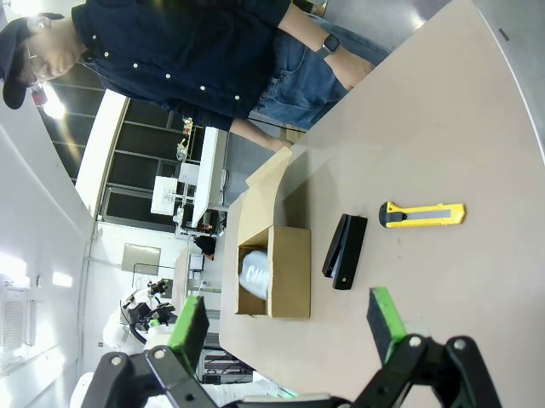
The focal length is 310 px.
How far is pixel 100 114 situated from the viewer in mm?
5865

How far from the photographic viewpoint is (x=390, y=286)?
1.317 feet

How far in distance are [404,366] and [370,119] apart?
1.563ft

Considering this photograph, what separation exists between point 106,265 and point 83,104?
3.44 m

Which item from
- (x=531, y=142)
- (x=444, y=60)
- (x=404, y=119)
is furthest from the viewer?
(x=404, y=119)

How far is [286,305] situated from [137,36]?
691 mm

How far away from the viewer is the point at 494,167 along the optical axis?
27.1 cm

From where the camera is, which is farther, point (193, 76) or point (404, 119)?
point (193, 76)

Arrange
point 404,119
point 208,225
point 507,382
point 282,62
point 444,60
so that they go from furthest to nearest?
point 208,225 > point 282,62 > point 404,119 > point 444,60 > point 507,382

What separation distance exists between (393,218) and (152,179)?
254.62 inches

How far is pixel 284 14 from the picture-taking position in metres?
0.61

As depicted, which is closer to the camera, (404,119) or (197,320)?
(197,320)

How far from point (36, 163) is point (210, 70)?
2.92m

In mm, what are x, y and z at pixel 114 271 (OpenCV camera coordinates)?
(-3125, 1214, 5453)

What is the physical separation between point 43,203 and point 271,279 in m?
3.50

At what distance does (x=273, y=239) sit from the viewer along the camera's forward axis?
0.59 metres

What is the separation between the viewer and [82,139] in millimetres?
5370

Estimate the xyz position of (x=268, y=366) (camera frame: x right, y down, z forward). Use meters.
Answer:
(-0.010, 0.402, 0.719)

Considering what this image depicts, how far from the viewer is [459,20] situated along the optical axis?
0.31 meters

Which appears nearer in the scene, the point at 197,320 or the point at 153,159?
the point at 197,320

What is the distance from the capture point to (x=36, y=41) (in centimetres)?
51.9

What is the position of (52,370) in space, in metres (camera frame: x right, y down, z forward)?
(-3.068, 2.232, 3.058)

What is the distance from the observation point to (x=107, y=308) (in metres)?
5.17
